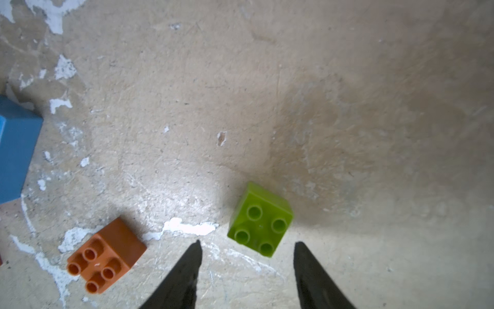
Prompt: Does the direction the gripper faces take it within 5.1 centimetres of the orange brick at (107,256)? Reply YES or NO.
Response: NO

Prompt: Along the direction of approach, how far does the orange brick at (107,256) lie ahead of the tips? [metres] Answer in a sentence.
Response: In the gripper's forward direction, the gap from the tips to the orange brick at (107,256) measures 0.012 metres.

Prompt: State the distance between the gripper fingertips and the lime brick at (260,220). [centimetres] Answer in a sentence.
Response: The distance separating the lime brick at (260,220) from the fingertips is 2.0 centimetres.

